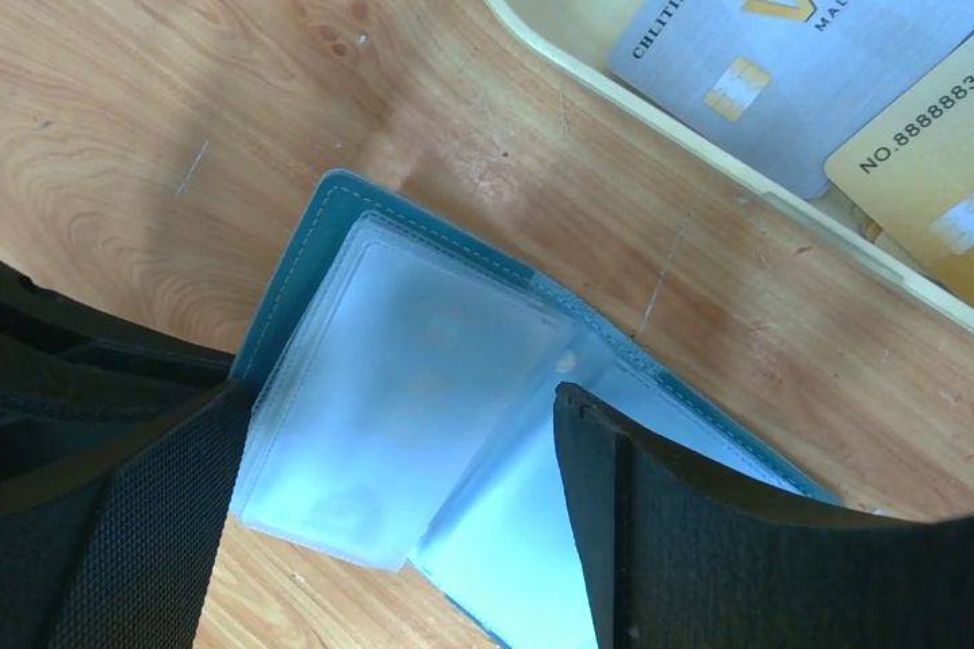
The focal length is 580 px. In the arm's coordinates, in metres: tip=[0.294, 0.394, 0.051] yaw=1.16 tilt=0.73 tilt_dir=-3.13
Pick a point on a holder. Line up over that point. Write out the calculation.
Holder: at (309, 237)
Spot straight below the gripper: (402, 396)
Gap right in the image: about -0.019 m
Gap up in the image: about 0.041 m
Image right, in the arm's axes = (cos(yaw), sin(yaw)) = (cos(1.16), sin(1.16)) = (0.399, 0.917)
Image up, in the arm's axes = (-sin(yaw), cos(yaw)) = (-0.917, 0.399)
Move = gap right * image right + gap up * image up = -0.019 * (0.399, 0.917) + 0.041 * (-0.917, 0.399) = (-0.045, -0.001) m
Target = tip + move = (0.294, 0.394) + (-0.045, -0.001) = (0.249, 0.393) m
Distance to move = sqrt((-0.045)^2 + (-0.001)^2) = 0.045 m
Lined up already (within 0.02 m)? 0.045 >= 0.02, so no
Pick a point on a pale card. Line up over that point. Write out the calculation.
Pale card: at (762, 61)
Spot straight below the gripper: (402, 396)
Gap right in the image: about 0.076 m
Gap up in the image: about 0.079 m
Image right, in the arm's axes = (cos(yaw), sin(yaw)) = (cos(1.16), sin(1.16)) = (0.399, 0.917)
Image up, in the arm's axes = (-sin(yaw), cos(yaw)) = (-0.917, 0.399)
Move = gap right * image right + gap up * image up = 0.076 * (0.399, 0.917) + 0.079 * (-0.917, 0.399) = (-0.042, 0.101) m
Target = tip + move = (0.294, 0.394) + (-0.042, 0.101) = (0.252, 0.495) m
Distance to move = sqrt((-0.042)^2 + 0.101^2) = 0.109 m
Lined up already (within 0.02 m)? 0.109 >= 0.02, so no
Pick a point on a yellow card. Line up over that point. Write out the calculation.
Yellow card: at (938, 156)
Spot straight below the gripper: (402, 396)
Gap right in the image: about 0.109 m
Gap up in the image: about 0.060 m
Image right, in the arm's axes = (cos(yaw), sin(yaw)) = (cos(1.16), sin(1.16)) = (0.399, 0.917)
Image up, in the arm's axes = (-sin(yaw), cos(yaw)) = (-0.917, 0.399)
Move = gap right * image right + gap up * image up = 0.109 * (0.399, 0.917) + 0.060 * (-0.917, 0.399) = (-0.012, 0.124) m
Target = tip + move = (0.294, 0.394) + (-0.012, 0.124) = (0.282, 0.518) m
Distance to move = sqrt((-0.012)^2 + 0.124^2) = 0.125 m
Lined up already (within 0.02 m)? 0.125 >= 0.02, so no
